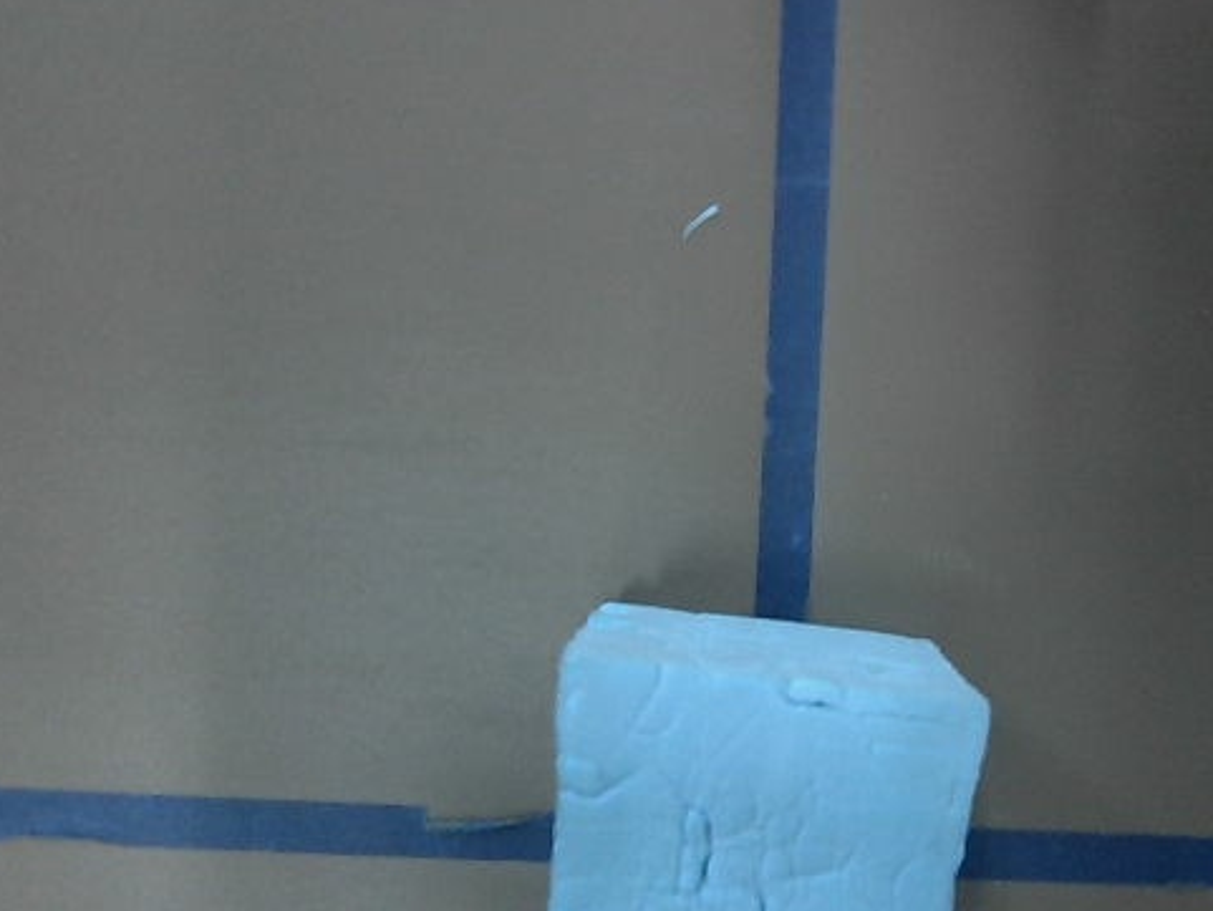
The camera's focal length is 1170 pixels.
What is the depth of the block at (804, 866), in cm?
15.8
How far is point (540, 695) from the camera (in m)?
0.215
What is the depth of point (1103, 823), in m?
0.218
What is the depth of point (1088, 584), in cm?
21.5
